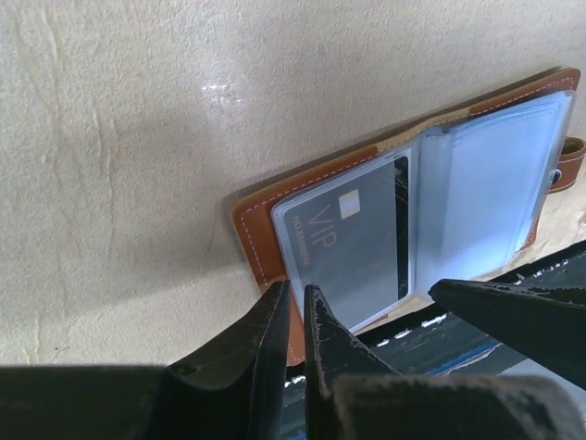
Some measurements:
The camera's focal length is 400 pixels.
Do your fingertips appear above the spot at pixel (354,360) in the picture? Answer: yes
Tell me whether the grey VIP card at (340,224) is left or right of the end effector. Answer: right
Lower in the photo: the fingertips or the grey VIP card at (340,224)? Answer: the fingertips
